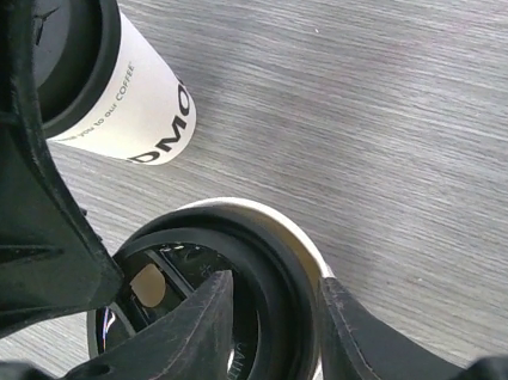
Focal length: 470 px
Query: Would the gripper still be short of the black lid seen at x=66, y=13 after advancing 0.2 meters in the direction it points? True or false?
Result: False.
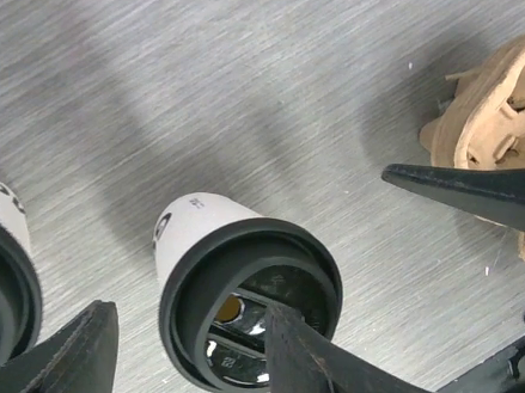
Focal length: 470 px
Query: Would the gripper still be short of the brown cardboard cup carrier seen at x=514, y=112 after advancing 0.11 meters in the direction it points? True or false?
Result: True.
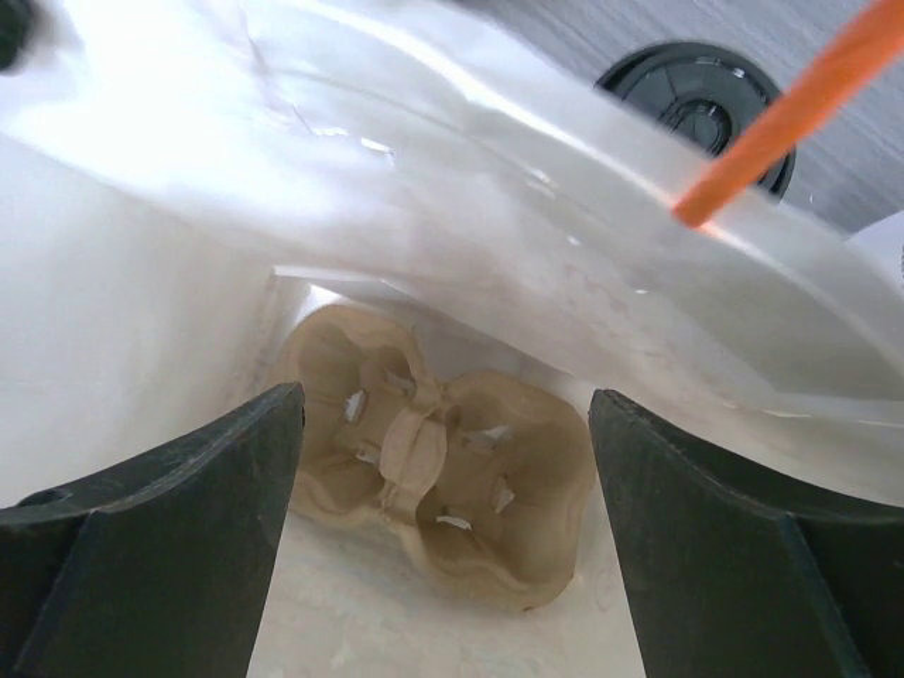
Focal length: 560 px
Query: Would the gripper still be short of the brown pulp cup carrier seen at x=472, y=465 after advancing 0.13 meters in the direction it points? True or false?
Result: False.
